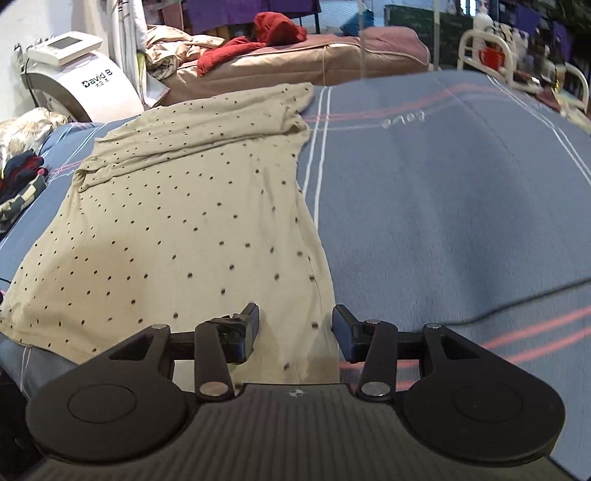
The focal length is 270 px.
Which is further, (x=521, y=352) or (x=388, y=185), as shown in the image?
(x=388, y=185)

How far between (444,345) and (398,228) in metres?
0.14

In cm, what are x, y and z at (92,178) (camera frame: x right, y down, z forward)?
(-35.1, -10.6, 36.4)

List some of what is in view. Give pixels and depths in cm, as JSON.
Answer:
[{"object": "bedspread", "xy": [444, 206], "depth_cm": 20.5}]

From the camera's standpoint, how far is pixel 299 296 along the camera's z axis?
0.18 metres

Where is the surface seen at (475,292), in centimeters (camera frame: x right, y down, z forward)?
(11.3, 3.3, 14.7)

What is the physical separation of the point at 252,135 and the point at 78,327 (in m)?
0.30

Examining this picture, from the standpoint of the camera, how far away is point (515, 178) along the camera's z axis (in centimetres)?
17.4

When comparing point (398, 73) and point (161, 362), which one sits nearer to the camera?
point (161, 362)

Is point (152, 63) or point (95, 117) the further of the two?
point (152, 63)

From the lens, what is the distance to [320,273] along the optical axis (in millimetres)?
190

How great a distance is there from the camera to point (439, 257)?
178 millimetres

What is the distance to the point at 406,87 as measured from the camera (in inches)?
14.59

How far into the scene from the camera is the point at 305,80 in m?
1.00

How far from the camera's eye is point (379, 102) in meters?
0.37

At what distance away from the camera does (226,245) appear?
220 mm

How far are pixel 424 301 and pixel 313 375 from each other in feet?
0.28

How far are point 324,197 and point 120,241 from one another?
21.6 cm
